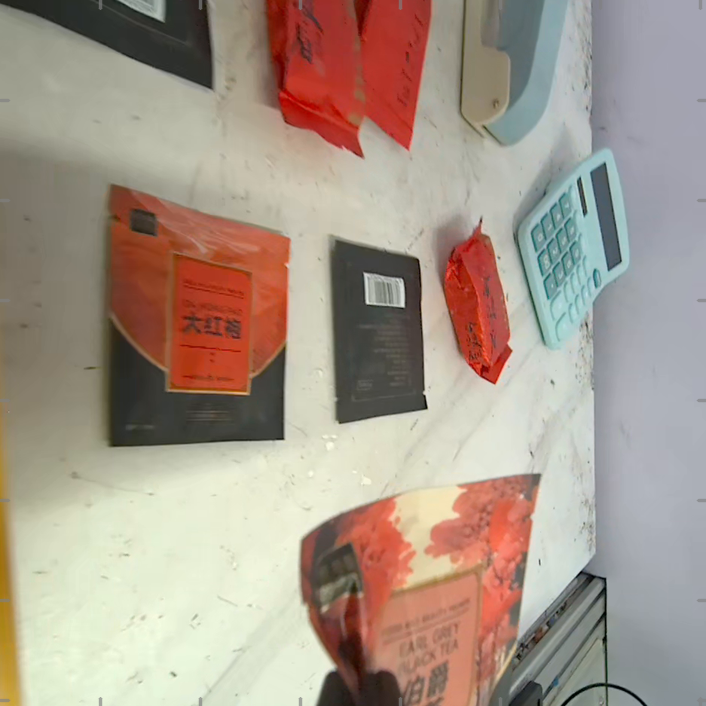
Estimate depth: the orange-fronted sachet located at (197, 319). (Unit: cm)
20.5
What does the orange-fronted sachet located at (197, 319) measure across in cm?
7.6
